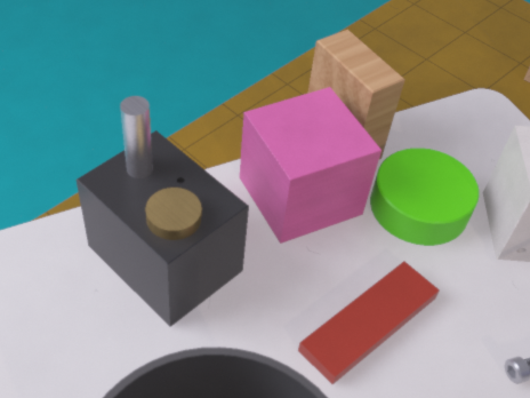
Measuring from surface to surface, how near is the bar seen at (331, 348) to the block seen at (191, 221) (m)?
0.053 metres.

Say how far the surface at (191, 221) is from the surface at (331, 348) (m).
0.095 metres.

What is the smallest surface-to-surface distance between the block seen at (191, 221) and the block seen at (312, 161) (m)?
0.028 metres.

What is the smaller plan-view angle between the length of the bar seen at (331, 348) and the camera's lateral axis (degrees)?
43°.

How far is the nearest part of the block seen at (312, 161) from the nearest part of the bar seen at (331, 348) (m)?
0.041 metres.

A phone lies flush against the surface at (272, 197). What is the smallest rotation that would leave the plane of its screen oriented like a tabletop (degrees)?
90°.

